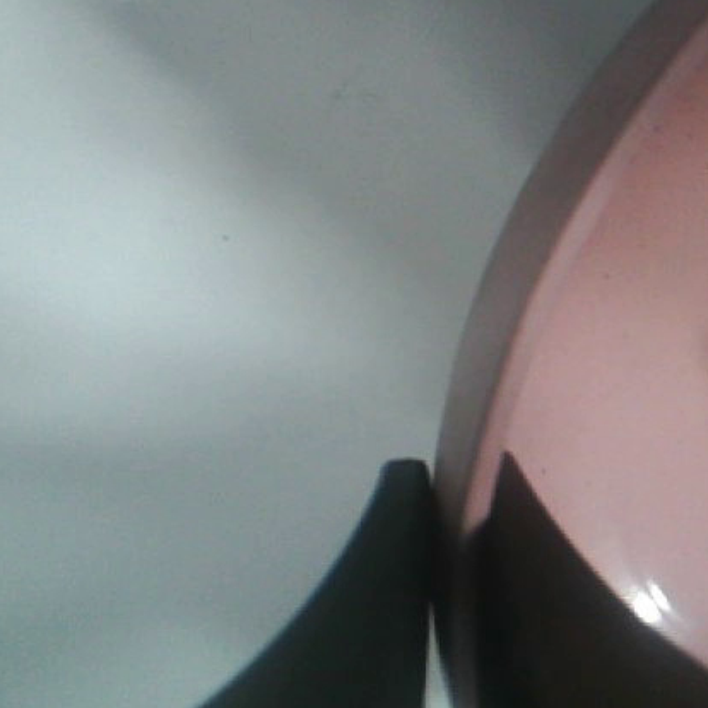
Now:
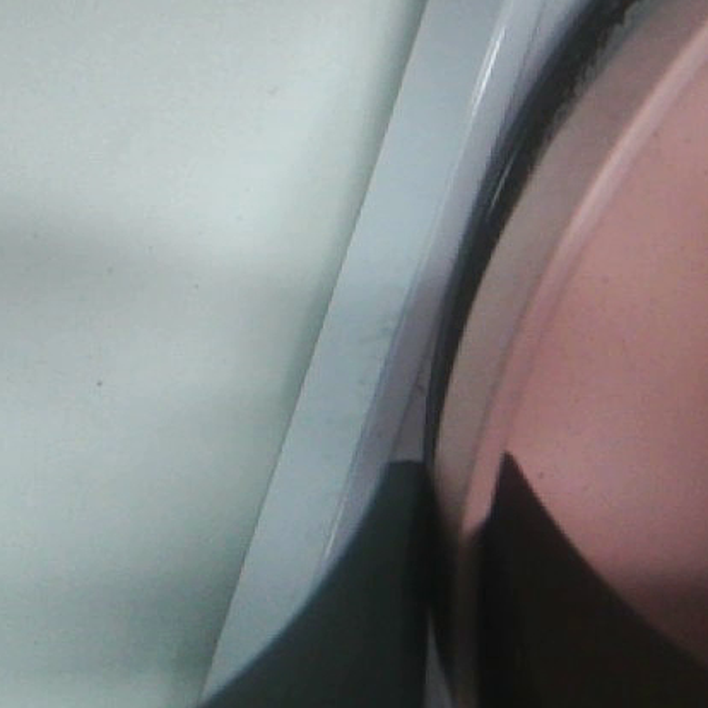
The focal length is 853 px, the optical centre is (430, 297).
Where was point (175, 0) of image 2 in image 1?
out of view
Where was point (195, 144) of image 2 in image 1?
out of view
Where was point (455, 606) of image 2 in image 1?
on the gripper
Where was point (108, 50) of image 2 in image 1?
out of view
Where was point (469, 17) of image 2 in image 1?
out of view
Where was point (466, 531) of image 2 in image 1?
on the gripper
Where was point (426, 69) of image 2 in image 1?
out of view
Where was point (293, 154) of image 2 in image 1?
out of view
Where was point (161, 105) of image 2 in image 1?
out of view
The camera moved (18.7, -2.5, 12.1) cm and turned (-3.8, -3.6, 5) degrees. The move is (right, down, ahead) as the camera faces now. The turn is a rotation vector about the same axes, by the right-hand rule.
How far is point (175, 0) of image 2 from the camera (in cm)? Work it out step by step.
In image 1: out of view, so can't triangulate
Depth by eye: about 16.8 cm
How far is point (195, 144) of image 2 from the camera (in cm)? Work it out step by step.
In image 1: out of view, so can't triangulate
Depth by eye: about 17.7 cm
